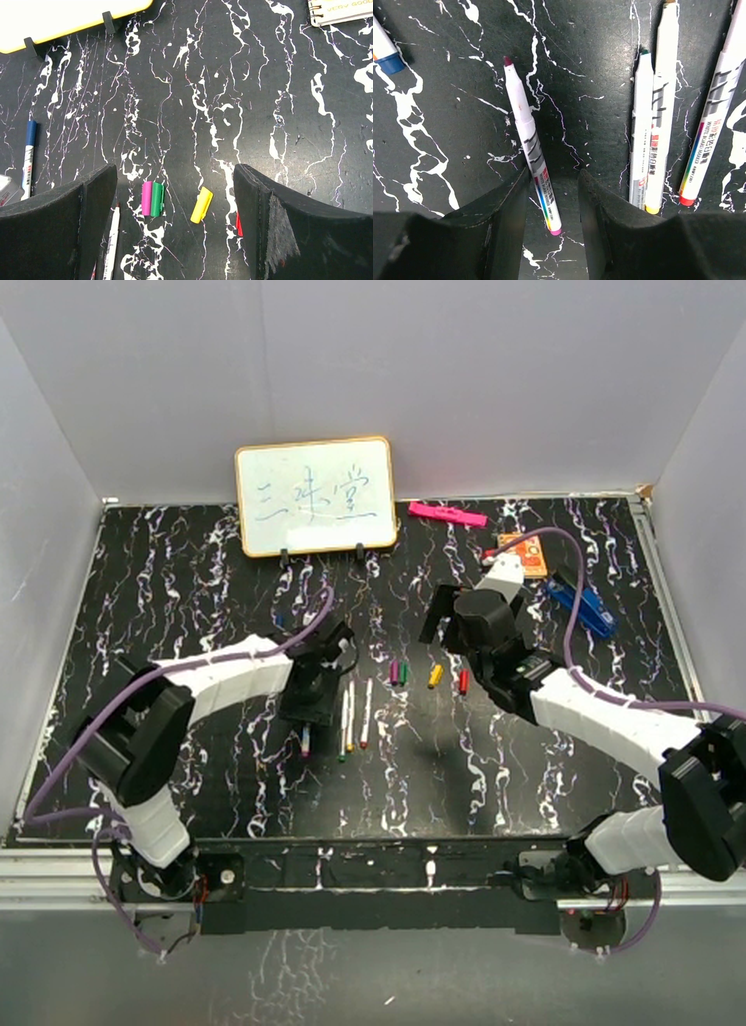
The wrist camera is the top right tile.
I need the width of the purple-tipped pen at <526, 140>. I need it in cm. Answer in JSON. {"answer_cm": 1.0}
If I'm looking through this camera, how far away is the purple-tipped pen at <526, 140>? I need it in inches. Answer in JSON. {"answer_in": 5.0}
